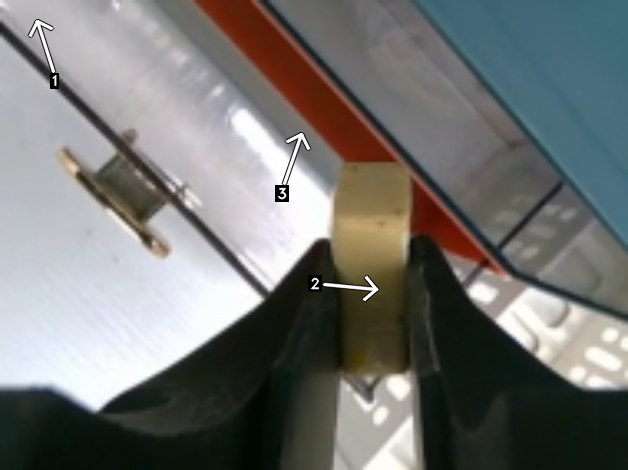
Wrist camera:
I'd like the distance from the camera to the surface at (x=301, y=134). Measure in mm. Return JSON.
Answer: {"estimate_mm": 333}
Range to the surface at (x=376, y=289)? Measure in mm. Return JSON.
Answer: {"estimate_mm": 129}
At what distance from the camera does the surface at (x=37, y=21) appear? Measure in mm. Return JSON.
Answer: {"estimate_mm": 313}
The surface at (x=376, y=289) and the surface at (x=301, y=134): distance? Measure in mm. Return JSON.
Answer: {"estimate_mm": 211}
